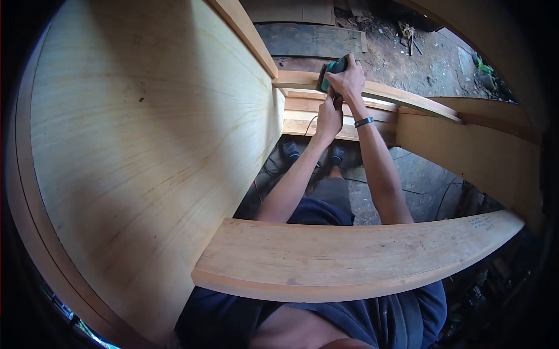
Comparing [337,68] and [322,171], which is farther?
[322,171]

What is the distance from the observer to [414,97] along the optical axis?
1.727 feet

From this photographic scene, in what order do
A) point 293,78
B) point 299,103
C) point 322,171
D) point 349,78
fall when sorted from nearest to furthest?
point 349,78, point 293,78, point 299,103, point 322,171

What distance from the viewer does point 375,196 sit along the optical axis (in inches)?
13.26

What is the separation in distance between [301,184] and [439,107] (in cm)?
69.9

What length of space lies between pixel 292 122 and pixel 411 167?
114.3 cm

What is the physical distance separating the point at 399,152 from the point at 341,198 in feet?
3.19

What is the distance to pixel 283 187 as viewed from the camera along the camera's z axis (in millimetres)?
390

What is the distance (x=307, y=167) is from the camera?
40.2 centimetres

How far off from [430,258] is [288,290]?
6.80 inches

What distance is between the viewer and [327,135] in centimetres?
41.0

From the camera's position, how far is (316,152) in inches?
15.96

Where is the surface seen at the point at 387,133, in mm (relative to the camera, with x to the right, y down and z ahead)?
(854, -310, 1227)

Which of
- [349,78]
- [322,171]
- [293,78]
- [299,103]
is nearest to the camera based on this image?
[349,78]

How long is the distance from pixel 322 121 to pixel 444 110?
627mm

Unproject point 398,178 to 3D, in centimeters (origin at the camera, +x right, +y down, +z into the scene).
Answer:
(24.1, 1.4, 30.9)

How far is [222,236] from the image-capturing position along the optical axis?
0.19 metres

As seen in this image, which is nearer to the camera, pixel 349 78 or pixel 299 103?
pixel 349 78

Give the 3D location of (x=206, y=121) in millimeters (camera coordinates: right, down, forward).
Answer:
(-72, -49, 159)

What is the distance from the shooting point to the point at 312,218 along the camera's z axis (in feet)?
1.62

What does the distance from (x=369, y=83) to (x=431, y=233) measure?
1.824 ft

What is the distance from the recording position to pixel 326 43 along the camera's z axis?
1.10 m
